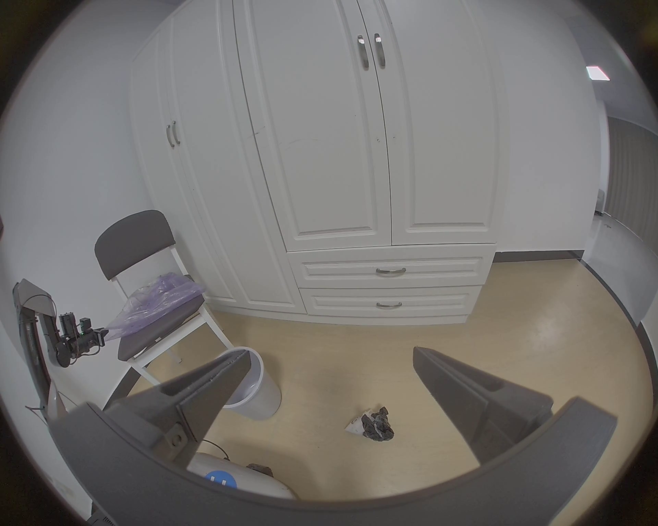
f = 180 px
Guess how far point column 255, row 136 is from the lens. Say it as you would aloud.

Forty-seven centimetres

How far is point column 435, row 262 from me, looking through this camera? Say it as you would aloud.

Fifty-eight centimetres

What distance separates point column 365, row 143 from the camera? Say it as you would aloud.

Forty-four centimetres

Which is more close to camera, point column 414, row 171 or point column 211, row 216?

Point column 414, row 171

What depth would a depth sensor at the camera report for point column 435, row 269? Say it as you would aloud.

Fifty-nine centimetres

